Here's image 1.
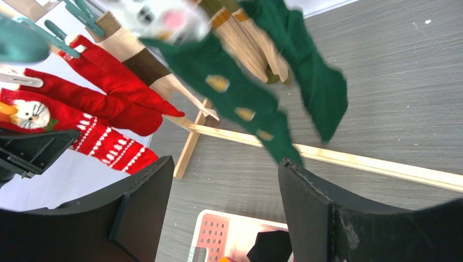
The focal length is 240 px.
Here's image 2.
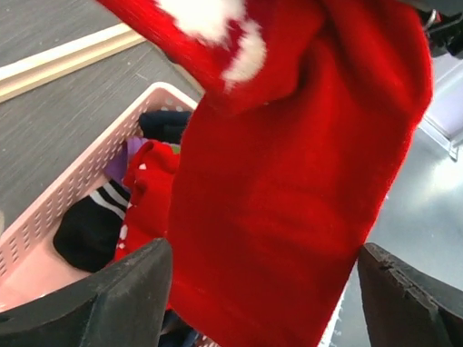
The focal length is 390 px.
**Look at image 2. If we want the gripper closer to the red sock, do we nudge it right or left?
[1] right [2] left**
1

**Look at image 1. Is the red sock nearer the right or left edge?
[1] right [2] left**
2

